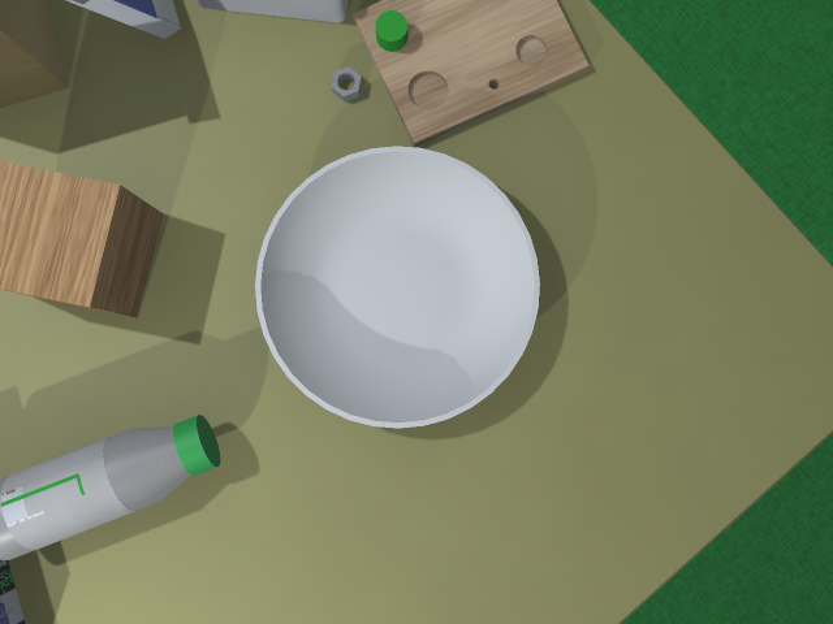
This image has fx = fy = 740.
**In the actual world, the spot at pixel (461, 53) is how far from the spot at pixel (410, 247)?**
118 millimeters

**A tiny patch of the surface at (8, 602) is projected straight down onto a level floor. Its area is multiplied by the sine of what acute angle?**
0 degrees

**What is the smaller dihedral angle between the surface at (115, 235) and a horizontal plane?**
90 degrees

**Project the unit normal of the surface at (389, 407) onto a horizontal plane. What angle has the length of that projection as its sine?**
46 degrees

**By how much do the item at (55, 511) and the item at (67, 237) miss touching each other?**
62 millimeters

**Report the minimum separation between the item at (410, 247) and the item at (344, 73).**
46 millimeters

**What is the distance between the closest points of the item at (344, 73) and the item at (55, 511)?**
199 millimeters

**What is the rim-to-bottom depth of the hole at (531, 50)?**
4 millimeters

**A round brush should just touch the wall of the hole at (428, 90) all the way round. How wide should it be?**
23 millimeters

